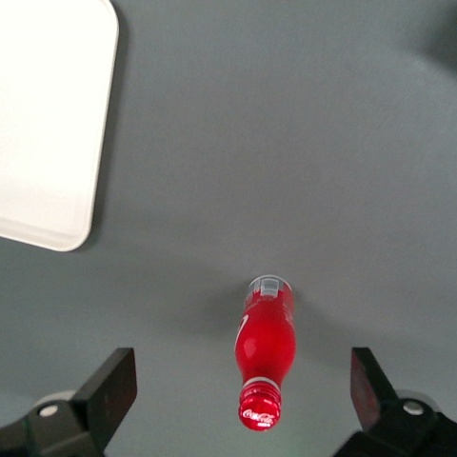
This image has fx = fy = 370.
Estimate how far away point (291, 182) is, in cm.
38.5
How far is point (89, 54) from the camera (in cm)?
35.8
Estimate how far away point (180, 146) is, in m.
0.379
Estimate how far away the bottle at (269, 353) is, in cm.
30.2
